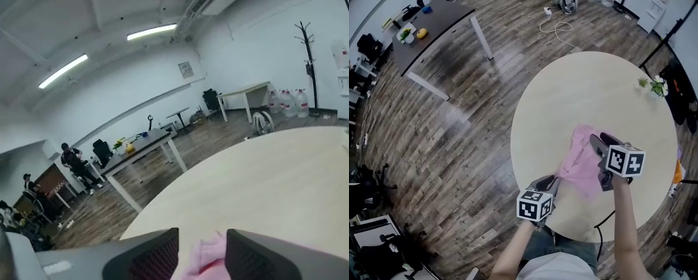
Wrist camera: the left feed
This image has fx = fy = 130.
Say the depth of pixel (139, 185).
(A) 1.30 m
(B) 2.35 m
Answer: B
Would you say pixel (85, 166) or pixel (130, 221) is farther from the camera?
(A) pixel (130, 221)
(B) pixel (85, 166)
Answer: B
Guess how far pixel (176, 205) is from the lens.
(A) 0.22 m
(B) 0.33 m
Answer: B
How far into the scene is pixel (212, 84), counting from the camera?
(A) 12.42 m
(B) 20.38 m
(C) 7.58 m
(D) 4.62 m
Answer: D
